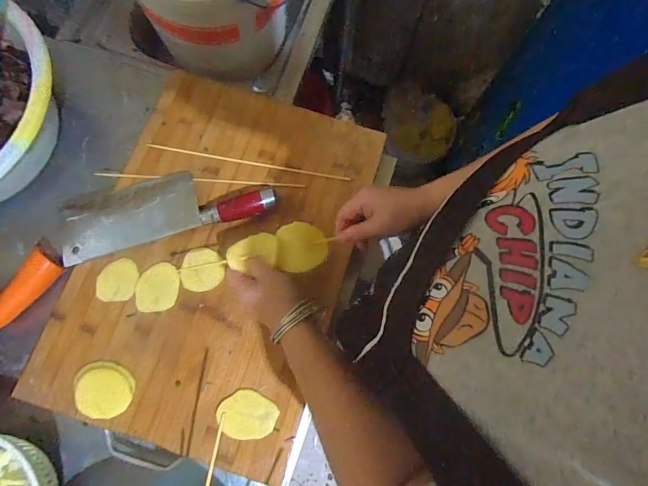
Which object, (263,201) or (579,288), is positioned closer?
(579,288)

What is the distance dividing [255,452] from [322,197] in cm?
35.1

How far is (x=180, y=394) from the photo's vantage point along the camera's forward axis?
459 millimetres

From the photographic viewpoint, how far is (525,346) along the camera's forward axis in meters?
0.17

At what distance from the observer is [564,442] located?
136 millimetres

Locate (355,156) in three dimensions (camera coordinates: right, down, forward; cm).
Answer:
(4.8, -13.3, 54.4)

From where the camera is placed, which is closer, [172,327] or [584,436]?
[584,436]

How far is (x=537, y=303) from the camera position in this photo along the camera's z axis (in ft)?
0.59

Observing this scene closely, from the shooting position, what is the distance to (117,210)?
50.9 cm

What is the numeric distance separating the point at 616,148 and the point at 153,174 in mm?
533

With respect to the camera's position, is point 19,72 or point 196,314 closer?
point 196,314

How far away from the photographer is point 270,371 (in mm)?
474

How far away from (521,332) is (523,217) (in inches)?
2.71

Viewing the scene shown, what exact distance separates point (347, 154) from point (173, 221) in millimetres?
273

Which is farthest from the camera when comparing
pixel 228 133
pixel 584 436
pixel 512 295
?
pixel 228 133

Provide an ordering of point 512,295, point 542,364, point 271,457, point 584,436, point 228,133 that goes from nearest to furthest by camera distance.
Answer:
point 584,436 → point 542,364 → point 512,295 → point 271,457 → point 228,133

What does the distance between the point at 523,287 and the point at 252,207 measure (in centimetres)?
37.5

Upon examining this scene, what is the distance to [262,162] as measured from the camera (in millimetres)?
537

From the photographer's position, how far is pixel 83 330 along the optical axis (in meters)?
0.48

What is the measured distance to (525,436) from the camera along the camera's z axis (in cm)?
14.8

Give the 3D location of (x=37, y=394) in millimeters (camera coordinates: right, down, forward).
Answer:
(-363, 192, 450)

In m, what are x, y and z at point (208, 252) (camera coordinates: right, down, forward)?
(-0.163, 0.013, 0.499)

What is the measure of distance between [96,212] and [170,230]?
4.53 inches
